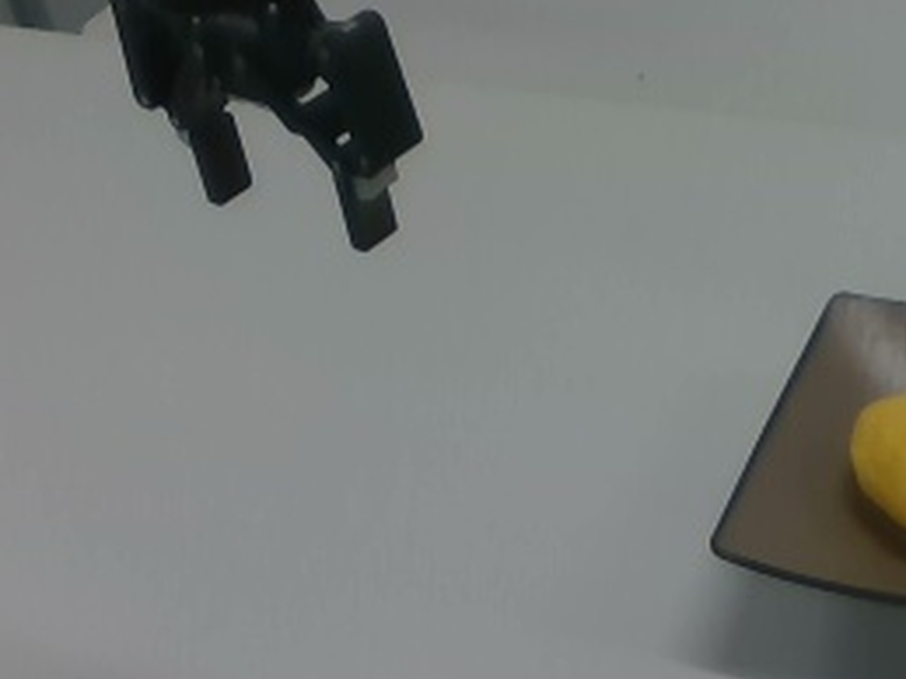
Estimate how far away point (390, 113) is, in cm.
84.2
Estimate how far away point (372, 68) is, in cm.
82.6
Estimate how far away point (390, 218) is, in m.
0.870
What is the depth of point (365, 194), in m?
0.856
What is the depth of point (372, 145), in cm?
82.7
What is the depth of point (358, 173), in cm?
85.1
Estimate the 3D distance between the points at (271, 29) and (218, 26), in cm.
3.3
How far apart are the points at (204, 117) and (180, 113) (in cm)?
1.2
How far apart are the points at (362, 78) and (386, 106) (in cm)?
2.4
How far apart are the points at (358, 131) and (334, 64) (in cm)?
2.9
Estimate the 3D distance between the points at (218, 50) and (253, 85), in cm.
2.8
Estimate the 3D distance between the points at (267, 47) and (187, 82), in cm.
5.8
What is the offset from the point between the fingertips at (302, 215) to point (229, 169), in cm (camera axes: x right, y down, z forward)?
-3.5, -2.0, 2.1
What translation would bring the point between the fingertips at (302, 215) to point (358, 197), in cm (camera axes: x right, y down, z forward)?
2.9, -0.7, -4.8
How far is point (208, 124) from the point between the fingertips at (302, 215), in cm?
5.8
